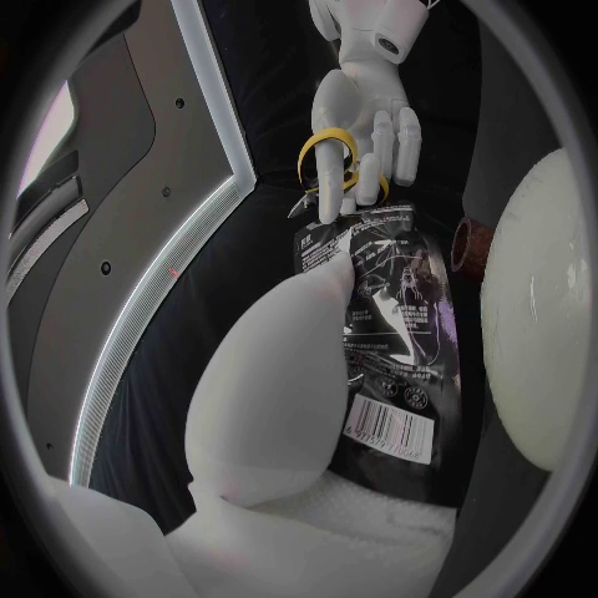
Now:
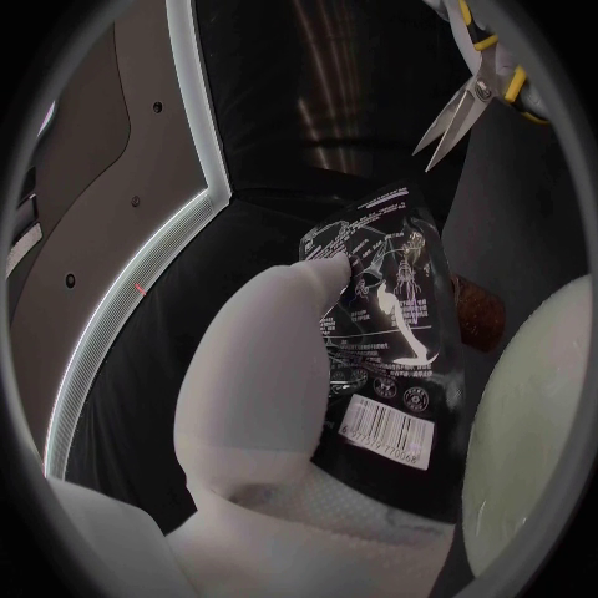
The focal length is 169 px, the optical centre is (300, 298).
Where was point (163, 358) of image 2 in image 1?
[199, 332]
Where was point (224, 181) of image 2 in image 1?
[249, 167]
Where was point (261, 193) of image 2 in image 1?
[285, 176]
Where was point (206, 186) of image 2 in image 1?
[232, 173]
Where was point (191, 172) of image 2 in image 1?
[217, 161]
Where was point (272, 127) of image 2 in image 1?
[293, 111]
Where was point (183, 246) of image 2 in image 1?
[213, 231]
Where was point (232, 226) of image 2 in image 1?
[260, 208]
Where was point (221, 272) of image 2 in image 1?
[252, 250]
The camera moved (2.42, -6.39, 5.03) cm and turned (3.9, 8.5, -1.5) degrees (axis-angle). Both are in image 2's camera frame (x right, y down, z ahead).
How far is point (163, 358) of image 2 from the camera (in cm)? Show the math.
In image 1: (199, 332)
Lens distortion: too large to triangulate
Depth: about 71.6 cm
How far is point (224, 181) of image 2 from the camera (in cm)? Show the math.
In image 1: (249, 167)
Lens distortion: too large to triangulate
Depth: about 122.6 cm
